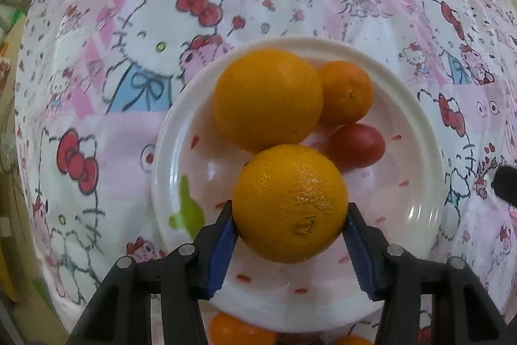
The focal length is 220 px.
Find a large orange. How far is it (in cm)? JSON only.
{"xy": [289, 196], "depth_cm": 9.2}
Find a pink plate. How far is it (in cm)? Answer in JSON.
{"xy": [398, 194], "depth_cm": 15.5}
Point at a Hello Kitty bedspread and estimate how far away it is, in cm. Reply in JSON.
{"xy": [138, 0], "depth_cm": 13.4}
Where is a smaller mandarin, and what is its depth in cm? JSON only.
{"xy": [235, 339], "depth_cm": 9.3}
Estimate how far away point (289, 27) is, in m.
0.16
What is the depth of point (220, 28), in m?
0.15
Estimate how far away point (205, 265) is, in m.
0.07
